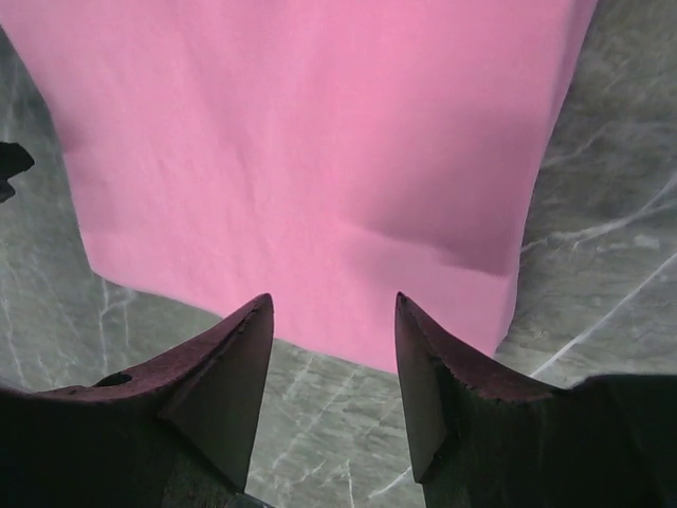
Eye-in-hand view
Could you estimate how far the pink cloth located at (332,156) is from the camera (centimeters)? Just the number.
Answer: 17.1
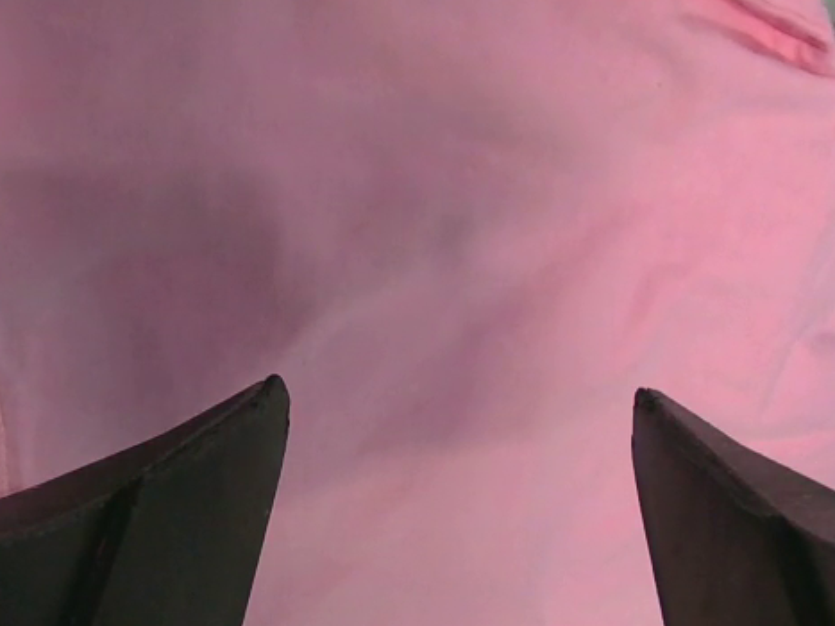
Could you estimate how far the pink cloth located at (478,160) is from the camera (centimeters)? Just the number.
Answer: 19.2
